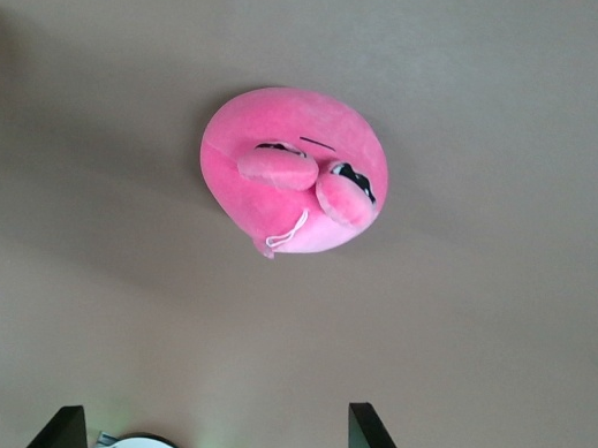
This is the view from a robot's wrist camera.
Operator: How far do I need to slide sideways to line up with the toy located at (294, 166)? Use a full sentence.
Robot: Centering the tool tip on the toy located at (294, 166) calls for a sideways translation of 47 mm to the right.
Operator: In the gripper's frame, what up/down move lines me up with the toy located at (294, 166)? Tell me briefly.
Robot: It's 101 mm up in the gripper's frame.
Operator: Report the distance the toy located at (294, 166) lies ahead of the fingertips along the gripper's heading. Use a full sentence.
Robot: Ignoring sideways offset, the toy located at (294, 166) is ahead of the fingertips along the gripper's axis by 173 mm.
